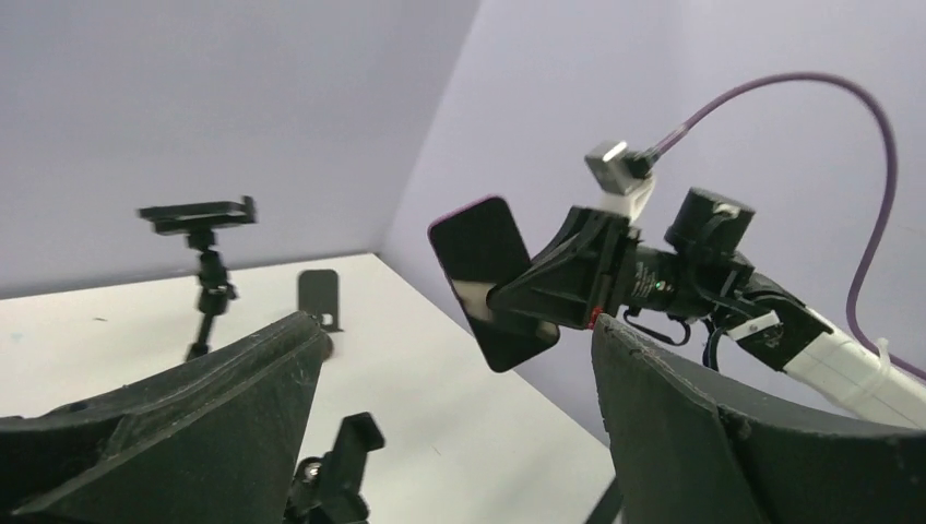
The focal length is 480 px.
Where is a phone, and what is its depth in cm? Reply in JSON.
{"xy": [477, 242], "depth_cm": 39.1}
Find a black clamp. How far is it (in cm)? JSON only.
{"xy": [325, 501], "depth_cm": 31.4}
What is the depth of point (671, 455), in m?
0.09
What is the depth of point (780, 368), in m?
0.41
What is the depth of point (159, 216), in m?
0.40
